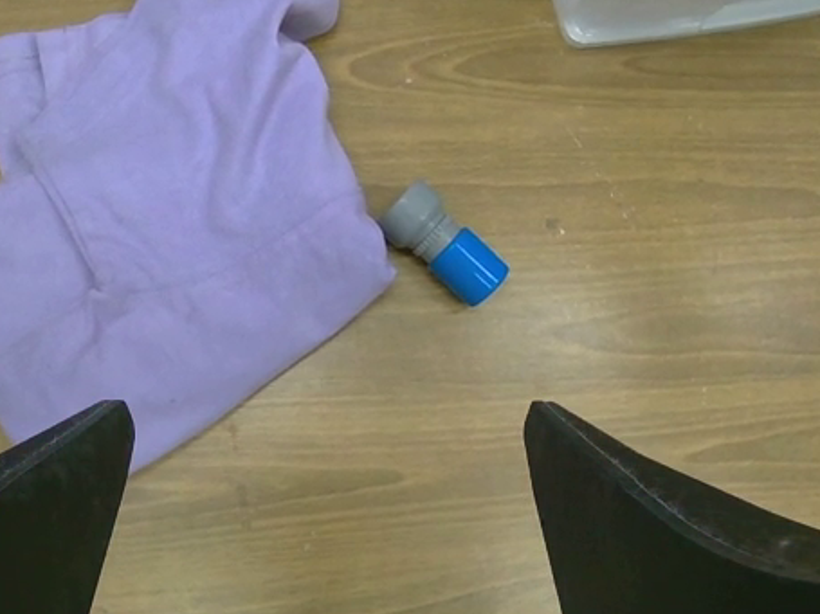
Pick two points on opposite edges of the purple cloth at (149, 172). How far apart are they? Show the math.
Physical span ≈ 20.7 cm
Edges: (88, 21), (241, 402)
Span in pixels = √((241 - 88)² + (402 - 21)²) = 411 px
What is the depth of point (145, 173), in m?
0.33
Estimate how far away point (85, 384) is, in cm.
30.9
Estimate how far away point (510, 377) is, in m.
0.36
